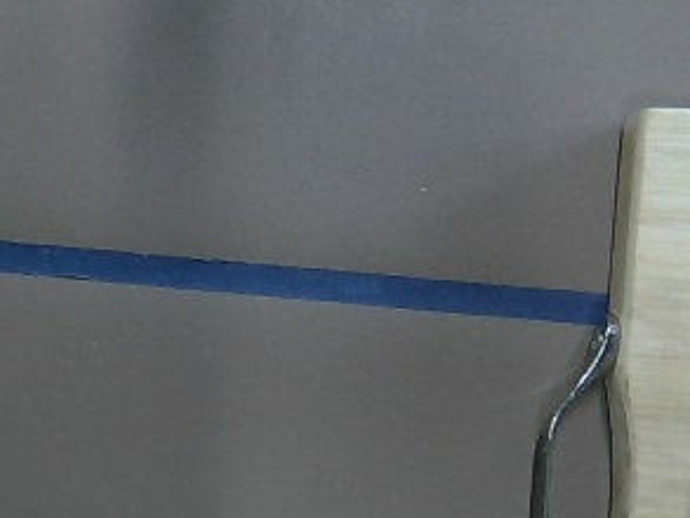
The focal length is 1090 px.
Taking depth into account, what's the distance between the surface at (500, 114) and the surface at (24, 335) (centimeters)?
I get 16.5cm.
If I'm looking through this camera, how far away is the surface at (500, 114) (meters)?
The surface at (500, 114) sits about 0.356m away.
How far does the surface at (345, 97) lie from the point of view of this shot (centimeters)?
The depth is 35.3cm.
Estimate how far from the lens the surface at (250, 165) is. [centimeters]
About 34.8cm.
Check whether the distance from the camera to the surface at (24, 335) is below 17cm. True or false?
False.
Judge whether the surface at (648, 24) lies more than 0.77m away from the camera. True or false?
False.
